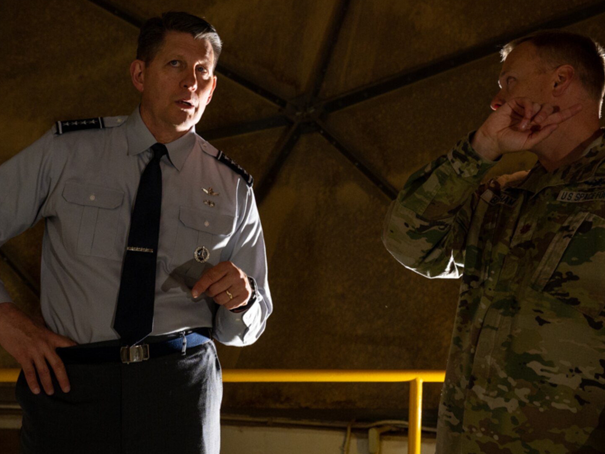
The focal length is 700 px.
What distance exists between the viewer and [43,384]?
214 centimetres

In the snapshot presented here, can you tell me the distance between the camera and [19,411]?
5.94 metres

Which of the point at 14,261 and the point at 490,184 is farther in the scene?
the point at 14,261

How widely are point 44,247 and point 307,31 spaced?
3542 millimetres

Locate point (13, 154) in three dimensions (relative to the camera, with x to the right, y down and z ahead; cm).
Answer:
(-231, -58, 577)

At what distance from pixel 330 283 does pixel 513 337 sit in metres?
3.70

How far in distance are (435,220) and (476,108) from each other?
11.3ft

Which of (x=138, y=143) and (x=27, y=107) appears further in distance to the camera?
(x=27, y=107)

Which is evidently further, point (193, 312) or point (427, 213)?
point (193, 312)

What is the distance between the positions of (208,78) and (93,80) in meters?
3.37

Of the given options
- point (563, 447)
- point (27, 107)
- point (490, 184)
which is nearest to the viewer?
point (563, 447)

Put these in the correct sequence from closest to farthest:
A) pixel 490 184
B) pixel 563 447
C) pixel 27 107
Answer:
pixel 563 447, pixel 490 184, pixel 27 107

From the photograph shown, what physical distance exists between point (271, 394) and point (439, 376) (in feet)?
8.38

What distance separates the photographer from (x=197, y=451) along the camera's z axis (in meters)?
2.28

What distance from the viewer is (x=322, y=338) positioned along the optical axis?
554cm

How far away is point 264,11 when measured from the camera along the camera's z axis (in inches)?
216

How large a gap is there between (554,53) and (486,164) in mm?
446

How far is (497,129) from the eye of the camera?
1.89m

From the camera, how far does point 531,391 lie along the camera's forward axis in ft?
5.82

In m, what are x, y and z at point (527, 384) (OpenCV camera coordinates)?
(0.58, 0.40, 1.78)

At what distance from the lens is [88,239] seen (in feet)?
7.58

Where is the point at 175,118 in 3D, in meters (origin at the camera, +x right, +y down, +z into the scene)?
(-0.44, -0.38, 2.48)

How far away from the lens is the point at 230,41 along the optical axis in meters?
5.53
